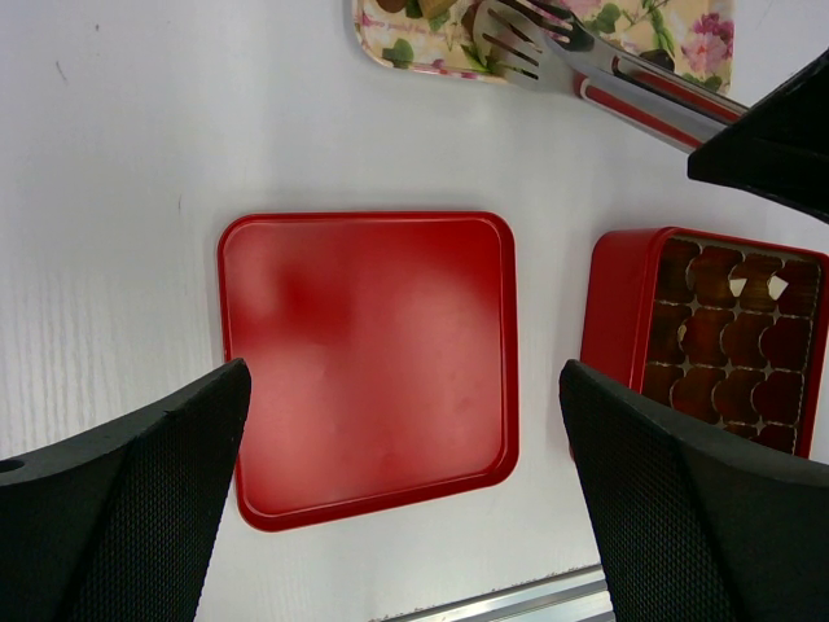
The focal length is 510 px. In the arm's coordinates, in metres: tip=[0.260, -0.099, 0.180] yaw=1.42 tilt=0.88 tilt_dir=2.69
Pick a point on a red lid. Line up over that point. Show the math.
Red lid: pixel (369, 323)
Where the gripper would land: (311, 331)
Gap right in the image ≈ 0.036 m
Gap up in the image ≈ 0.004 m
Image right, in the arm's axes = (cos(yaw), sin(yaw)) = (cos(1.42), sin(1.42)) = (0.150, 0.989)
Image up, in the arm's axes = (-sin(yaw), cos(yaw)) = (-0.989, 0.150)
Move = gap right · image right + gap up · image up = 0.036 · (0.150, 0.989) + 0.004 · (-0.989, 0.150) = (0.001, 0.036) m
Goal = tip + move = (0.260, -0.099) + (0.001, 0.036) = (0.261, -0.063) m
Distance to move = √(0.001² + 0.036²) = 0.036 m
Already lined up (within 0.02 m)? 0.036 ≥ 0.02, so no
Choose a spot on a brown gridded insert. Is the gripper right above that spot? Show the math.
Brown gridded insert: pixel (729, 346)
Where the gripper would land: (311, 331)
Gap right in the image ≈ 0.295 m
Gap up in the image ≈ -0.015 m
Image right, in the arm's axes = (cos(yaw), sin(yaw)) = (cos(1.42), sin(1.42)) = (0.150, 0.989)
Image up, in the arm's axes = (-sin(yaw), cos(yaw)) = (-0.989, 0.150)
Move = gap right · image right + gap up · image up = 0.295 · (0.150, 0.989) + (-0.015) · (-0.989, 0.150) = (0.059, 0.290) m
Goal = tip + move = (0.260, -0.099) + (0.059, 0.290) = (0.319, 0.191) m
Distance to move = √(0.059² + 0.290²) = 0.296 m
Lined up (within 0.02 m)? 0.296 ≥ 0.02, so no
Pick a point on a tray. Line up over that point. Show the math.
Tray: pixel (692, 29)
Where the gripper would land: (311, 331)
Gap right in the image ≈ 0.286 m
Gap up in the image ≈ 0.226 m
Image right, in the arm's axes = (cos(yaw), sin(yaw)) = (cos(1.42), sin(1.42)) = (0.150, 0.989)
Image up, in the arm's axes = (-sin(yaw), cos(yaw)) = (-0.989, 0.150)
Move = gap right · image right + gap up · image up = 0.286 · (0.150, 0.989) + 0.226 · (-0.989, 0.150) = (-0.181, 0.317) m
Goal = tip + move = (0.260, -0.099) + (-0.181, 0.317) = (0.079, 0.218) m
Distance to move = √((-0.181)² + 0.317²) = 0.365 m
Already lined up (within 0.02 m)? 0.365 ≥ 0.02, so no
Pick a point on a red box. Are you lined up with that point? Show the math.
Red box: pixel (640, 333)
Where the gripper would land: (311, 331)
Gap right in the image ≈ 0.202 m
Gap up in the image ≈ -0.002 m
Image right, in the arm's axes = (cos(yaw), sin(yaw)) = (cos(1.42), sin(1.42)) = (0.150, 0.989)
Image up, in the arm's axes = (-sin(yaw), cos(yaw)) = (-0.989, 0.150)
Move = gap right · image right + gap up · image up = 0.202 · (0.150, 0.989) + (-0.002) · (-0.989, 0.150) = (0.032, 0.199) m
Goal = tip + move = (0.260, -0.099) + (0.032, 0.199) = (0.292, 0.100) m
Distance to move = √(0.032² + 0.199²) = 0.202 m
Lined up (within 0.02 m)? 0.202 ≥ 0.02, so no
